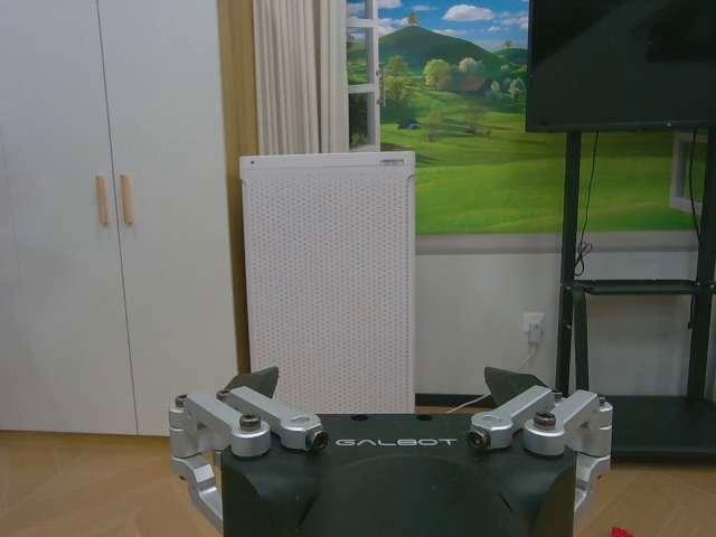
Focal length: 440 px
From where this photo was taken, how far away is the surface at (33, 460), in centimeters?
Roughly 158.5 centimeters from the viewpoint.

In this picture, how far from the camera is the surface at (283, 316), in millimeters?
I'd say 1458 millimeters.

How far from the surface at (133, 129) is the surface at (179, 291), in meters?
Somewhere around 0.555 meters.

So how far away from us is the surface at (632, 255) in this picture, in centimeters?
Somewhere near 179.6 centimeters.

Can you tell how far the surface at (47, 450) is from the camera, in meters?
That's 1.640 meters.

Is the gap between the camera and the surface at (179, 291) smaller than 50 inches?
No.

